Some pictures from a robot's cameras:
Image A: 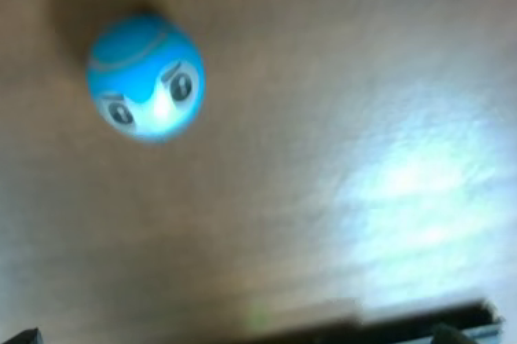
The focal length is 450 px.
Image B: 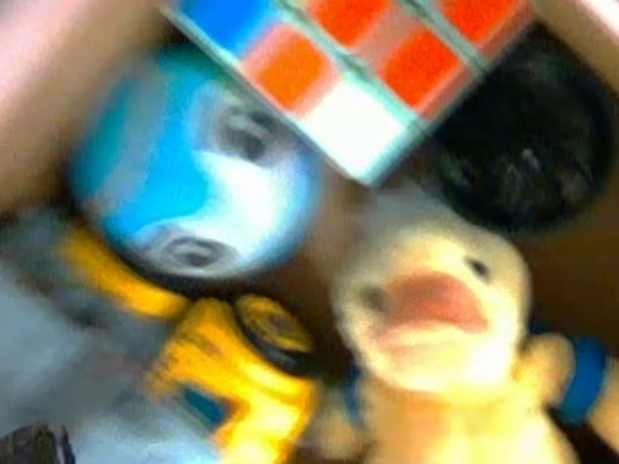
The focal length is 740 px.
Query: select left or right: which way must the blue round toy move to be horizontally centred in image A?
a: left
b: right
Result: b
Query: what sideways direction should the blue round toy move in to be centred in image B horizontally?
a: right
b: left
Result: a
